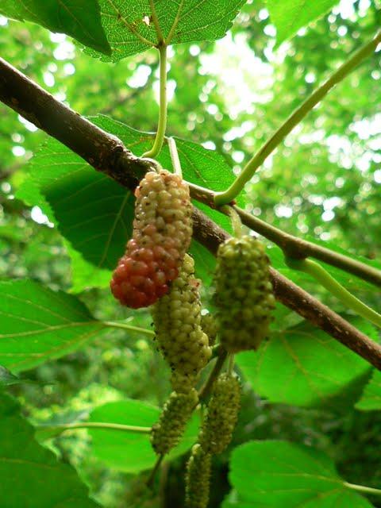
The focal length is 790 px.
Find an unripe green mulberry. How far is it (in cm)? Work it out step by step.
Pixel: (182, 329)
Endpoints: (185, 255), (185, 390)
Apparent span = 390 - 255 = 135 px
Real span ≈ 2.4 cm
Depth = focal length · real span / apparent span = 790 · 2.4 / 135 = 14.0 cm
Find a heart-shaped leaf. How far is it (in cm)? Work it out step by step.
Pixel: (110, 202)
Endpoints: (18, 197), (229, 184)
Apparent span = √((229 - 18)² + (197 - 184)²) = 211 px
Real span ≈ 5.4 cm
Depth = focal length · real span / apparent span = 790 · 5.4 / 211 = 20.2 cm
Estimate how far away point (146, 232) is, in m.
0.14
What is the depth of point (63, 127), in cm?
15.6
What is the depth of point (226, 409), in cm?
17.1
